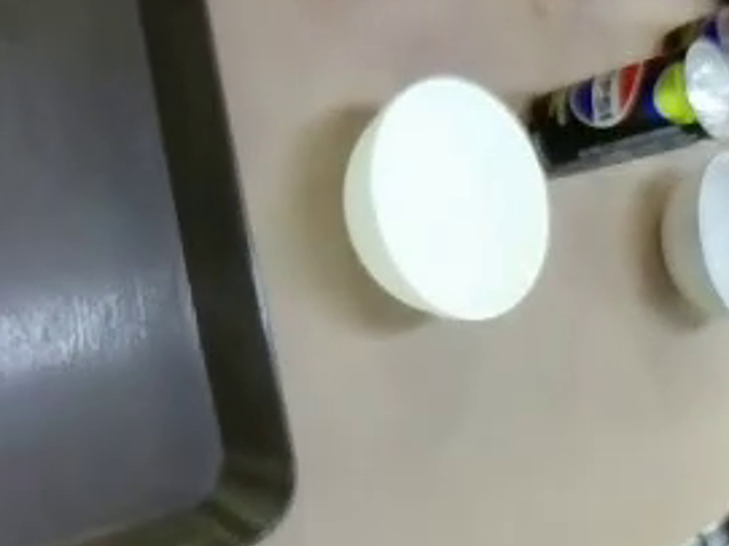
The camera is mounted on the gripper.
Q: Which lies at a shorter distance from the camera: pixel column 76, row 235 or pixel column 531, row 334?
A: Pixel column 76, row 235.
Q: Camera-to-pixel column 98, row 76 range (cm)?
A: 38.5 centimetres.
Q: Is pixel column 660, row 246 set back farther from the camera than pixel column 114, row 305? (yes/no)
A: Yes.
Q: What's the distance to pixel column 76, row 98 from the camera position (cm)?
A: 37.8 centimetres.
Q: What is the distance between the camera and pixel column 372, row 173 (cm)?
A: 41.1 centimetres.
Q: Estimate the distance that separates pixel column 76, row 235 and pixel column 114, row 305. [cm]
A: 3.1 centimetres.
